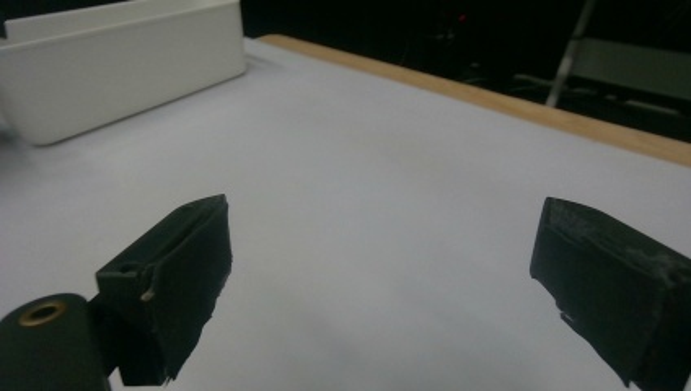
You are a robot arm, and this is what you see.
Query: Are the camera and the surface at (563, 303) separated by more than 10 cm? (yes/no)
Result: No
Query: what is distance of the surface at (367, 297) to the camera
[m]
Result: Approx. 0.219 m
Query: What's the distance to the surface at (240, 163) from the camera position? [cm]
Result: Approx. 33.0 cm
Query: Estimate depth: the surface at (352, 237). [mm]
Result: Approx. 258 mm
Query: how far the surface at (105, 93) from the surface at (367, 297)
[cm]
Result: Approx. 34.4 cm
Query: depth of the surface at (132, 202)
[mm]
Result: Approx. 288 mm
